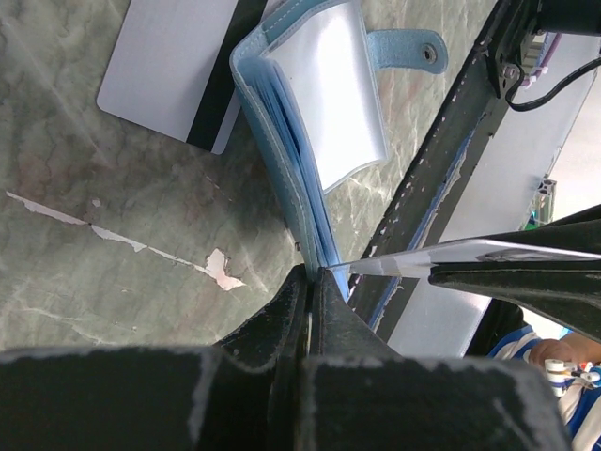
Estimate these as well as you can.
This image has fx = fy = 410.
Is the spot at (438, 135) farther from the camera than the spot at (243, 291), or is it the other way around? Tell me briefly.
The more distant is the spot at (438, 135).
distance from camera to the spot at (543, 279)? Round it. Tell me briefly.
Close to 9 centimetres.
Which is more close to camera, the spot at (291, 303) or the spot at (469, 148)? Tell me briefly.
The spot at (291, 303) is nearer.
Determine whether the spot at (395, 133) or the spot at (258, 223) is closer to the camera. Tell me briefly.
I'd say the spot at (258, 223).
